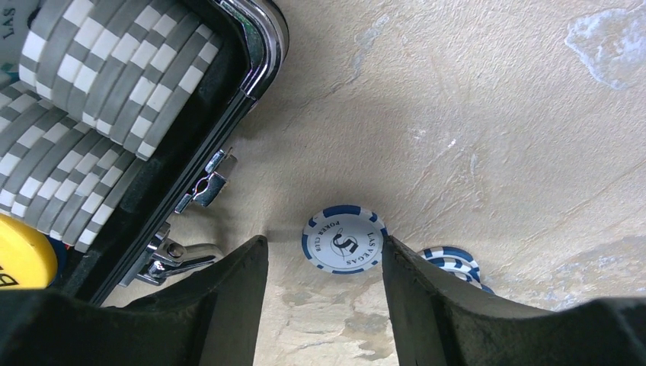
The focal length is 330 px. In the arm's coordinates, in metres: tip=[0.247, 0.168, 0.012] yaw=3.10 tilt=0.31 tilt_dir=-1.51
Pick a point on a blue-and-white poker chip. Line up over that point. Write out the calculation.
Blue-and-white poker chip: at (343, 232)
Going straight down, the gripper lands at: (325, 238)
Error right in the picture ≈ 0.009 m
Error up in the picture ≈ 0.004 m
Picture right, in the arm's axes = (cos(yaw), sin(yaw)) = (cos(3.10), sin(3.10)) = (-0.999, 0.042)
Picture up, in the arm's axes = (-sin(yaw), cos(yaw)) = (-0.042, -0.999)
Move = error right * picture right + error up * picture up = 0.009 * (-0.999, 0.042) + 0.004 * (-0.042, -0.999) = (-0.009, -0.004) m
Target = tip + move = (0.247, 0.168) + (-0.009, -0.004) = (0.238, 0.164) m
Distance to move = sqrt((-0.009)^2 + (-0.004)^2) = 0.010 m
Lined up to begin with (within 0.02 m)? 0.010 < 0.02, so yes
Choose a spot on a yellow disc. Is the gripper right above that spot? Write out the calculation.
Yellow disc: at (27, 255)
Going straight down, the gripper lands at: (325, 238)
Error right in the picture ≈ -0.097 m
Error up in the picture ≈ 0.023 m (measured parallel to the ground, though from here the point appears below the landing spot)
Picture right, in the arm's axes = (cos(yaw), sin(yaw)) = (cos(3.10), sin(3.10)) = (-0.999, 0.042)
Picture up, in the arm's axes = (-sin(yaw), cos(yaw)) = (-0.042, -0.999)
Move = error right * picture right + error up * picture up = -0.097 * (-0.999, 0.042) + 0.023 * (-0.042, -0.999) = (0.096, -0.027) m
Target = tip + move = (0.247, 0.168) + (0.096, -0.027) = (0.343, 0.141) m
Distance to move = sqrt(0.096^2 + (-0.027)^2) = 0.100 m
Lined up (within 0.02 m)? 0.100 >= 0.02, so no
